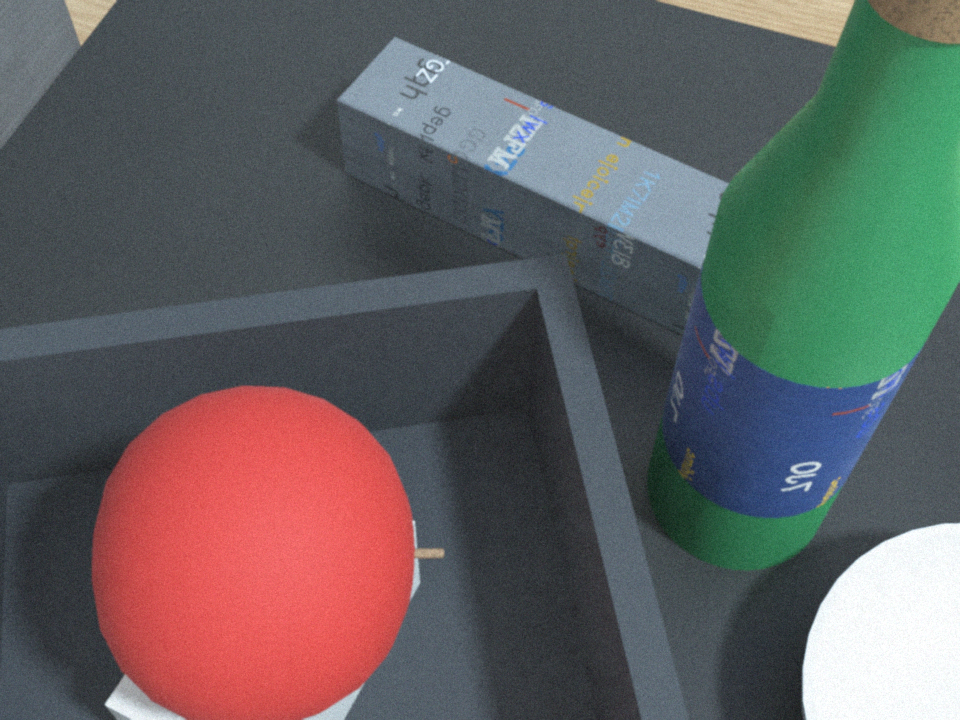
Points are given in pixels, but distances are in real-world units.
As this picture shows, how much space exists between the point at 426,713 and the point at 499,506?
0.07 meters

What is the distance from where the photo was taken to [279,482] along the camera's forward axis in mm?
271

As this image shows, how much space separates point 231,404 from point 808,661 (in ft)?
0.59

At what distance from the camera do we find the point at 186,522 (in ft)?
0.88

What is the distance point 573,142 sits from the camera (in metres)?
0.44

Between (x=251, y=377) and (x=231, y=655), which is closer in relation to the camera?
(x=231, y=655)

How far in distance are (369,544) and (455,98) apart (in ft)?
0.74

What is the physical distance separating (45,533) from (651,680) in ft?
0.69

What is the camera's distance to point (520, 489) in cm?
41.3

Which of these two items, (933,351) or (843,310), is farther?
(933,351)

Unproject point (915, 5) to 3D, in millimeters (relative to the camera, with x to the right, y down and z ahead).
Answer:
(80, -65, 225)

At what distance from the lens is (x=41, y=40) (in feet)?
2.31

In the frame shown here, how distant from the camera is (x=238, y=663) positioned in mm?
268

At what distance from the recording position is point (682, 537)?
1.312ft

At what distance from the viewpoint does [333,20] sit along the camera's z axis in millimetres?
538

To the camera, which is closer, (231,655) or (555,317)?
(231,655)

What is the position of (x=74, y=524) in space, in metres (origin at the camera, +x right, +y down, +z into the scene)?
(-0.133, 0.054, 0.404)

